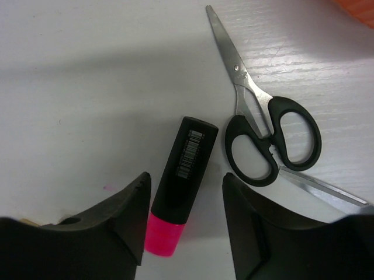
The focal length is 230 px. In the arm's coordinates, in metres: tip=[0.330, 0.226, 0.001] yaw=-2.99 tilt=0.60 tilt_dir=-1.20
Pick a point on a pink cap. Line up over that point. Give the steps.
Pink cap: pixel (164, 235)
Going straight down, the gripper lands at: (187, 176)
Gap right in the image ≈ -0.016 m
Gap up in the image ≈ -0.046 m
Image right, in the arm's axes = (cos(yaw), sin(yaw)) = (cos(-2.99), sin(-2.99)) = (-0.989, -0.151)
Image up, in the arm's axes = (-sin(yaw), cos(yaw)) = (0.151, -0.989)
Move = gap right × image right + gap up × image up = -0.016 × (-0.989, -0.151) + (-0.046) × (0.151, -0.989) = (0.009, 0.048) m
Target = tip + move = (0.330, 0.226) + (0.009, 0.048) = (0.339, 0.274) m
Distance to move = √(0.009² + 0.048²) = 0.049 m
Lined up before the move (within 0.02 m)? 0.049 ≥ 0.02, so no
